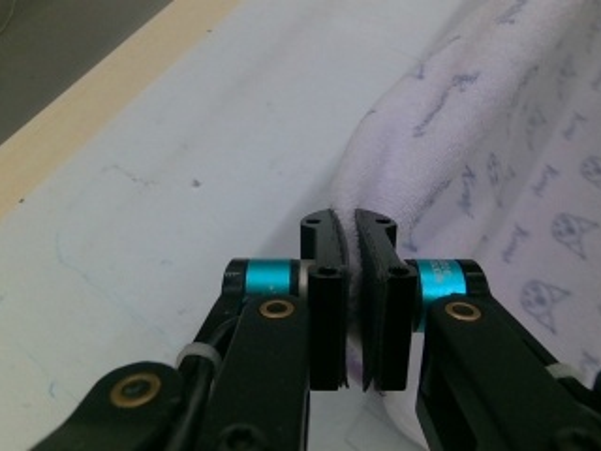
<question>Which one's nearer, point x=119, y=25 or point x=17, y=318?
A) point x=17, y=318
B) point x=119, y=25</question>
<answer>A</answer>
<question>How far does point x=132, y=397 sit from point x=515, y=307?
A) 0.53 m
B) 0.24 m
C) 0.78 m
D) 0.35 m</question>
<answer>B</answer>
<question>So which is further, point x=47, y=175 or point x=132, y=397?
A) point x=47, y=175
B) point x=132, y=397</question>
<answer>A</answer>
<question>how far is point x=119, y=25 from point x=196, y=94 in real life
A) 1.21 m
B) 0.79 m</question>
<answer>A</answer>
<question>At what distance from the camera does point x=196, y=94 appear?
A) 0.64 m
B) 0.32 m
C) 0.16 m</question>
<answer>B</answer>
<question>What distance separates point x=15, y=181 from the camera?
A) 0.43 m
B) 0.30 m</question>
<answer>B</answer>
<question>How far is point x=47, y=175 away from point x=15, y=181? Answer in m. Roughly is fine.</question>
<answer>0.03 m.</answer>
